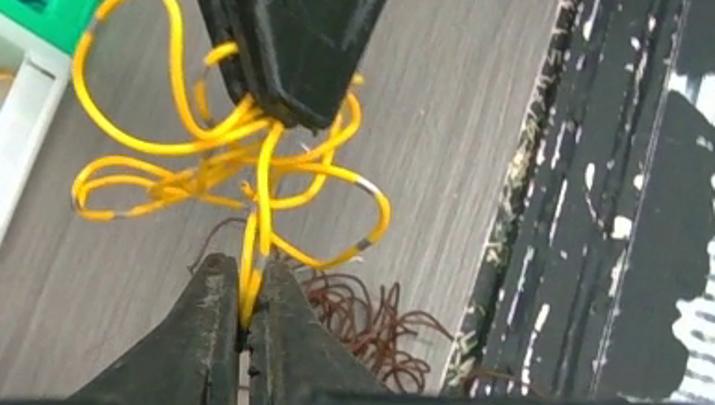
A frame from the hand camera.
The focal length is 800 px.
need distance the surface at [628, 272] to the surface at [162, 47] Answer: 11.7 inches
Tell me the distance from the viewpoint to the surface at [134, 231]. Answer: 17.8 inches
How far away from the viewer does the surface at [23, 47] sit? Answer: 16.4 inches
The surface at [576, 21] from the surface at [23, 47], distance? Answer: 12.8 inches
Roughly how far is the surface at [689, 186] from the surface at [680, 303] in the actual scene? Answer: 2.6 inches
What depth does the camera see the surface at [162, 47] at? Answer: 18.9 inches
